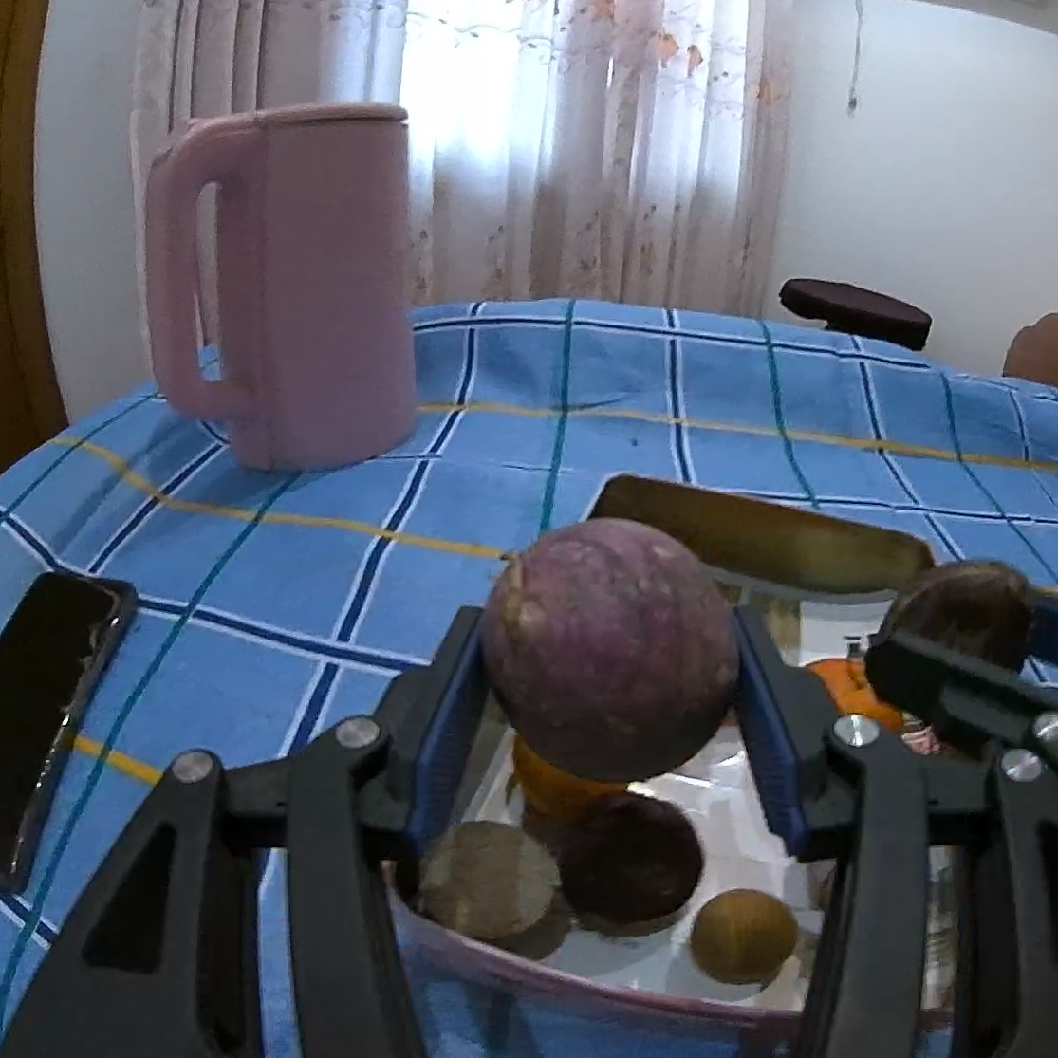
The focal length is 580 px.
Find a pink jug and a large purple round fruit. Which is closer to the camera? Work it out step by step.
Pink jug: at (315, 331), depth ≈ 28.9 cm
Large purple round fruit: at (610, 653), depth ≈ 8.5 cm
Depths: 8.5 < 28.9
Closer to the camera: large purple round fruit
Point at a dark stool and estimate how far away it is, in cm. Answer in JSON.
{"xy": [852, 310], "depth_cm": 190.4}
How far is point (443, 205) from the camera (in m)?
1.096
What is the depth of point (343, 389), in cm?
31.3
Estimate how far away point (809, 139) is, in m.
2.168
